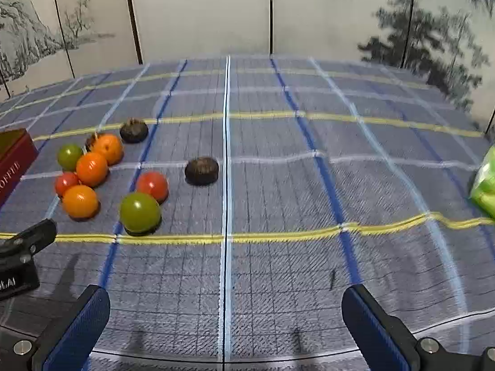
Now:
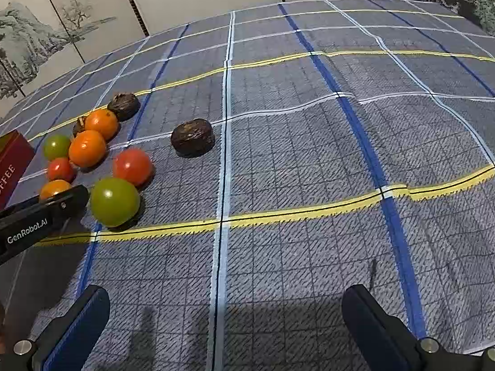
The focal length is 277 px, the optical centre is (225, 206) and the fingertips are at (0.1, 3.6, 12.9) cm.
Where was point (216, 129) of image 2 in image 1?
[219, 167]
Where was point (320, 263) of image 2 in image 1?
[297, 270]
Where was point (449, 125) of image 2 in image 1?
[396, 184]
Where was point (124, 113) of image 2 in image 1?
[136, 137]
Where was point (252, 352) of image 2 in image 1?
[252, 327]
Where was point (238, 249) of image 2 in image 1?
[239, 257]
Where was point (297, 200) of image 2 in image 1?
[281, 227]
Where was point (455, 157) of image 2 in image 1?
[397, 207]
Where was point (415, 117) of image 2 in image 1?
[371, 176]
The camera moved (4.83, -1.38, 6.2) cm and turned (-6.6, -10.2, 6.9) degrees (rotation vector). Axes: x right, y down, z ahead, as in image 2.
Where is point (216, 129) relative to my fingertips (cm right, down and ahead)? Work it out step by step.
Same point in image 1: (219, 167)
Lens distortion: small
Without the rotation = (219, 167) rotated by (6.6, 10.2, -6.9) degrees = (262, 131)
Parallax in x = 262 - 216 = 46 px
Pixels from centre = 262 - 225 = 37 px
Depth = (focal length * move right - pixels from centre * move ahead) / parallax = (277 * 4.83 - 37 * 6.2) / 46 = (1337.91 - 229.4) / 46 = 1108.51 / 46 = 24.1 cm
Right of the camera ≈ -0.9 cm
Down from the camera ≈ -6.9 cm
Offset = (right, down, depth) - fingertips = (-0.9, -6.9, 24.1) - (0.1, 3.6, 12.9) = (-1.0, -10.5, 11.2) cm
Between the fingers? no
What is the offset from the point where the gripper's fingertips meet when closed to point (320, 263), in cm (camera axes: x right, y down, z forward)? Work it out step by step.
Same point in image 1: (297, 270)
Lens distortion: small
Without the rotation = (297, 270) rotated by (6.6, 10.2, -6.9) degrees = (357, 228)
Parallax in x = 357 - 320 = 37 px
Pixels from centre = 357 - 225 = 132 px
Depth = (focal length * move right - pixels from centre * move ahead) / parallax = (277 * 4.83 - 132 * 6.2) / 37 = (1337.91 - 818.4) / 37 = 519.51 / 37 = 14.0 cm
Right of the camera ≈ 5.1 cm
Down from the camera ≈ 3.0 cm
Offset = (right, down, depth) - fingertips = (5.1, 3.0, 14.0) - (0.1, 3.6, 12.9) = (5.0, -0.6, 1.1) cm
Between the fingers? maybe
